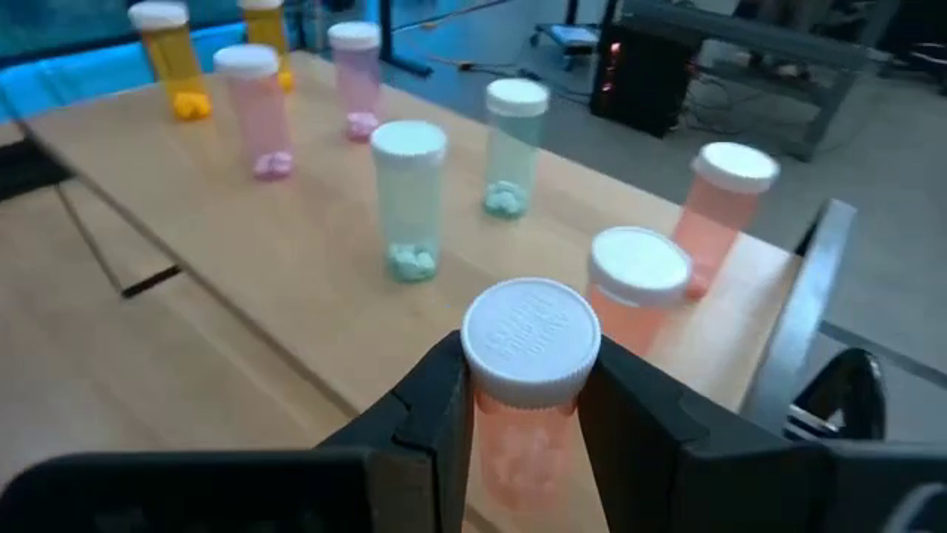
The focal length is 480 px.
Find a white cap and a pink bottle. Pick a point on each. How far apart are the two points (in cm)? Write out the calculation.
White cap: at (530, 330), depth ≈ 8.9 cm
Pink bottle: at (244, 61), depth ≈ 21.5 cm
Difference across the image ≈ 15.7 cm
Depth difference = 21.5 − 8.9 = 12.6 cm
Total distance = √(difference across the image² + depth difference²) = √(15.7² + 12.6²) = 20.1 cm
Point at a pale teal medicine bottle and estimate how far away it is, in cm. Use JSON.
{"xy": [518, 96], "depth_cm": 20.6}
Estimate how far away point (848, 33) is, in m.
2.36
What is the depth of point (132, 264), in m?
0.41
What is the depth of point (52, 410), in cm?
30.7
